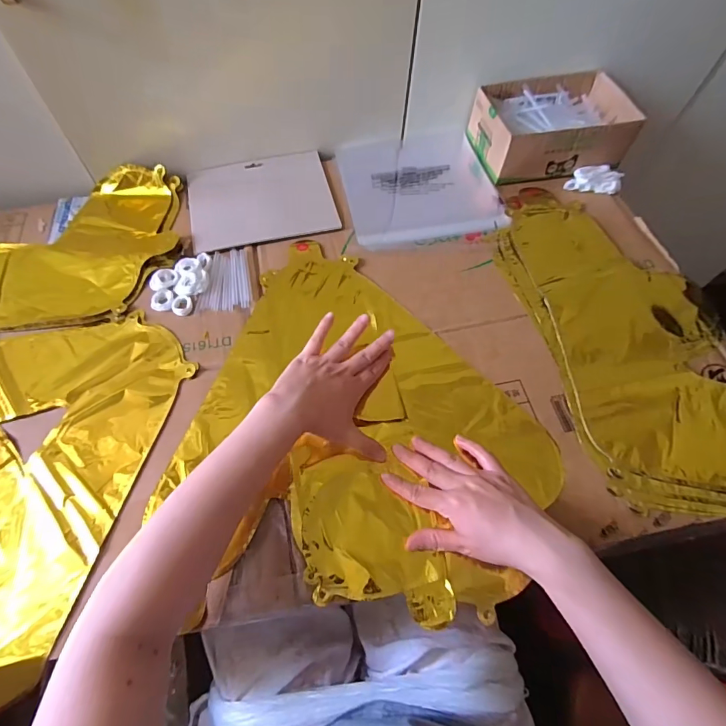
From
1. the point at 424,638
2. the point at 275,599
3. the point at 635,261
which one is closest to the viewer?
the point at 275,599

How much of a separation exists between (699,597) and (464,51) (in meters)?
0.817

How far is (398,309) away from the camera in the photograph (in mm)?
508

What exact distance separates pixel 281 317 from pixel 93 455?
24.8 centimetres

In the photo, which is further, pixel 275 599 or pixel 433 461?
pixel 433 461

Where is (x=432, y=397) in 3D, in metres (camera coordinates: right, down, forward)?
(0.071, 0.037, 0.460)

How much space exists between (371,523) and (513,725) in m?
0.310

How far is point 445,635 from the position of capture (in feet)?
1.652

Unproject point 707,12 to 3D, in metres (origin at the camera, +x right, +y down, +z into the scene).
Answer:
(0.453, -0.466, 0.622)

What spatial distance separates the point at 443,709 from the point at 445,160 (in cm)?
74.1

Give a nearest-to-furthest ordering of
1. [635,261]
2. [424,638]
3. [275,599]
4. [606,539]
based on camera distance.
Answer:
[275,599] < [606,539] < [424,638] < [635,261]

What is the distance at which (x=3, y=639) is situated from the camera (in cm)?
33.8

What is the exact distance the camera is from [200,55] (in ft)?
1.817

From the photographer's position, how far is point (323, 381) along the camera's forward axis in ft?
1.343

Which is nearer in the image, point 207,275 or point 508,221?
point 207,275

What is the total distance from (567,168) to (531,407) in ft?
1.209

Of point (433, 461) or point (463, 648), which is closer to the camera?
point (433, 461)

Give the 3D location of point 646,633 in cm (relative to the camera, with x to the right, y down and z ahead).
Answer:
(20.1, 19.4, 32.1)

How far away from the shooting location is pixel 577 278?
527 mm

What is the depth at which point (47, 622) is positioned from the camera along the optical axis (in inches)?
13.38

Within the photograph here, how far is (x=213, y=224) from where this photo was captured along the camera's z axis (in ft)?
1.907

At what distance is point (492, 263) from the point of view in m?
0.551

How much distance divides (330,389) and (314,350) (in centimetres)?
5.4
